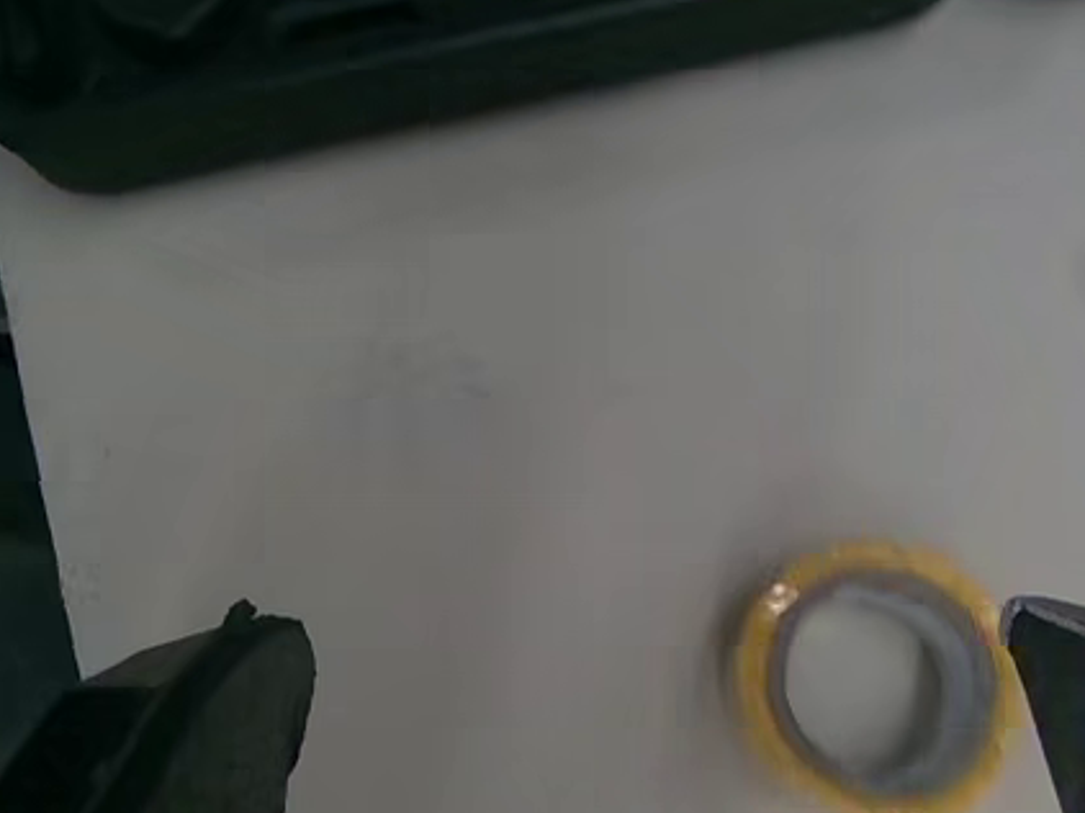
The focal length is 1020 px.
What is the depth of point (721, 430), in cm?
18.4
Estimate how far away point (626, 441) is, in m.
0.184
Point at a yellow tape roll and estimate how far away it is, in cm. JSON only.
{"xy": [921, 572], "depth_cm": 16.7}
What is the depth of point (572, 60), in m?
0.188
